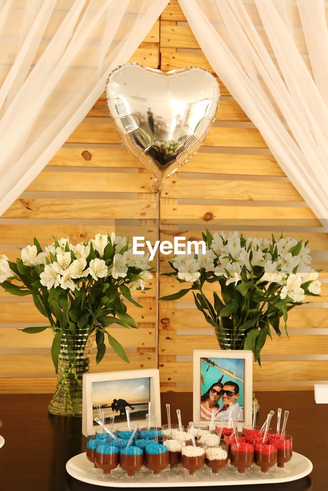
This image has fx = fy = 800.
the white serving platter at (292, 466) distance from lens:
170 cm
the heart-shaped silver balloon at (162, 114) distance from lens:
222 cm
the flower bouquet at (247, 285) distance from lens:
196 cm
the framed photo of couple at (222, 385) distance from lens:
190 cm
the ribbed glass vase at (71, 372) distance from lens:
199 cm
